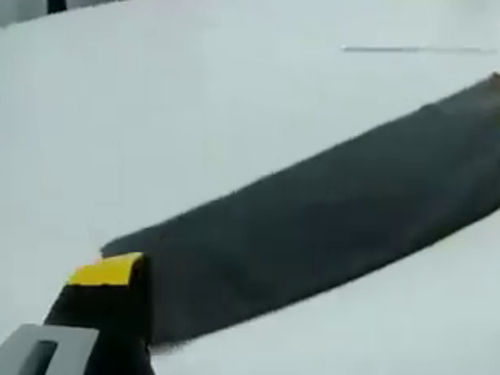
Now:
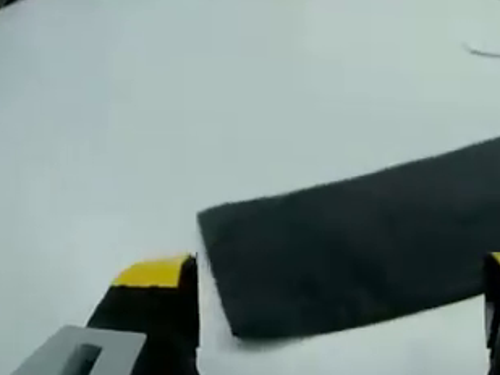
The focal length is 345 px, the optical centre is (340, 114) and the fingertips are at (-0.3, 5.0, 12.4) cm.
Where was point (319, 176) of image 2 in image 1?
[205, 195]
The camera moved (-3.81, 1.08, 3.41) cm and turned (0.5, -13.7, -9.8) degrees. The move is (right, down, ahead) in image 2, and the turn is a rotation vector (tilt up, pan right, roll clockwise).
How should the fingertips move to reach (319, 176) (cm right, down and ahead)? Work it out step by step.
Match in image 1: (205, 195)
Lens distortion: too large to triangulate
Depth by eye ≈ 21.9 cm
Right of the camera = (x − centre x) × depth / focal length = (319 − 340) × 21.9 / 345 = -1.3 cm
Down from the camera = (y − centre y) × depth / focal length = (176 − 114) × 21.9 / 345 = 3.9 cm
Offset = (right, down, depth) − fingertips = (-1.3, 3.9, 21.9) − (-0.3, 5.0, 12.4) = (-1.0, -1.1, 9.5) cm
Would closing now pinch that exact spot? no
